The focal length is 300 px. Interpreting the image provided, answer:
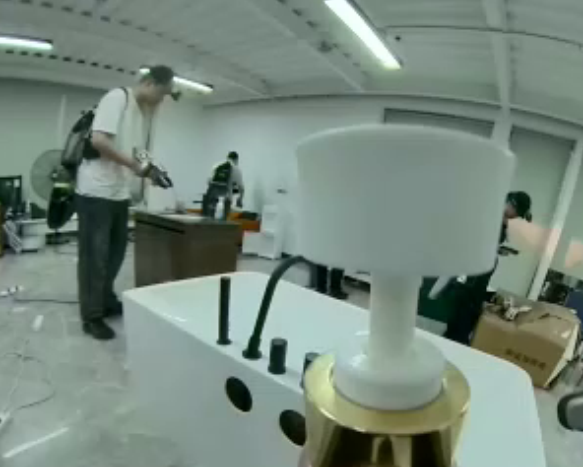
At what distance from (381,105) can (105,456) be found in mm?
4829

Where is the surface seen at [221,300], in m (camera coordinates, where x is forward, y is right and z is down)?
(0.808, -0.193, 0.173)

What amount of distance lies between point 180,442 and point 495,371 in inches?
49.87

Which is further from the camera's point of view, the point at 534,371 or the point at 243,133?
the point at 243,133

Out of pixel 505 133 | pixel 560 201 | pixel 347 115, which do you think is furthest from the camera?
pixel 347 115

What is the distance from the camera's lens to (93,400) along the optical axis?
47.82 inches

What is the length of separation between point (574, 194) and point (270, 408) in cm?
408.0

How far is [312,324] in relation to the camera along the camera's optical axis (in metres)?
1.072

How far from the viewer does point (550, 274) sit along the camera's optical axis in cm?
282.6

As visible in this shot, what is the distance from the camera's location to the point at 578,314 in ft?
7.318

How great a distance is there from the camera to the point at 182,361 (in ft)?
2.976

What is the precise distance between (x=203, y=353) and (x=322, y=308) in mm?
598

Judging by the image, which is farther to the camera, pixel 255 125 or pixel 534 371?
pixel 255 125

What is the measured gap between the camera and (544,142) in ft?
9.867

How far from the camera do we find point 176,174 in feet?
22.229

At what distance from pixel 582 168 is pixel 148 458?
4.700 metres

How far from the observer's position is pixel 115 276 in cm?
210.5

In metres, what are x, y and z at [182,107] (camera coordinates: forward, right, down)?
(6.248, -2.207, -2.582)

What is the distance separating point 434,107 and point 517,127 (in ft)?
3.685

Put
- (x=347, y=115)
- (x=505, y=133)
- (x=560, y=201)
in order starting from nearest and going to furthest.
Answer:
(x=560, y=201) → (x=505, y=133) → (x=347, y=115)

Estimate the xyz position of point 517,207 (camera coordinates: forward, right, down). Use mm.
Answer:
(1861, 1609, -297)

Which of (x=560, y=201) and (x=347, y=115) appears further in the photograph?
(x=347, y=115)

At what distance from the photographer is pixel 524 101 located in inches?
114.53
